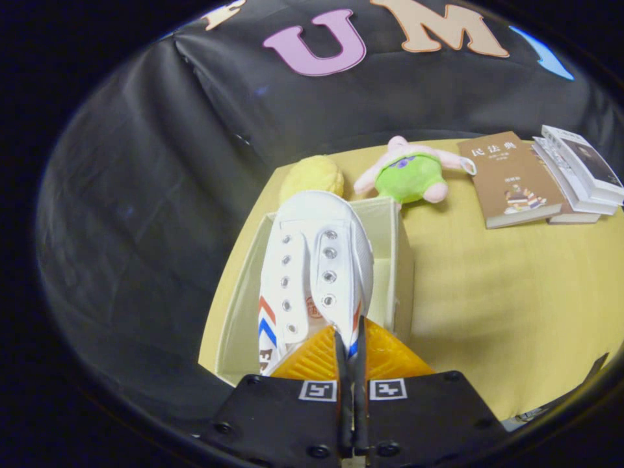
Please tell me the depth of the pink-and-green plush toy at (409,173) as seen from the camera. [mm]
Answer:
The pink-and-green plush toy at (409,173) lies at roughly 330 millimeters from the camera.
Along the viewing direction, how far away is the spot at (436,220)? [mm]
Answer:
Seen from the camera, the spot at (436,220) lies at a depth of 357 millimeters.
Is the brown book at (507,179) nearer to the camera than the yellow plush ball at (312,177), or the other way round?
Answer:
Comparing the yellow plush ball at (312,177) with the brown book at (507,179), the nearer to the camera is the brown book.
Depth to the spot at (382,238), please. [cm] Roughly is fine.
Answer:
The camera sees the spot at (382,238) at a depth of 29 centimeters.
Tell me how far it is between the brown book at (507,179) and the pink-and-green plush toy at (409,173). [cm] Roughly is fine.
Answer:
Between the brown book at (507,179) and the pink-and-green plush toy at (409,173), the distance is 21 centimeters.
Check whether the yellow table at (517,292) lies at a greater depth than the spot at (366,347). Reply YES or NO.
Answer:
YES
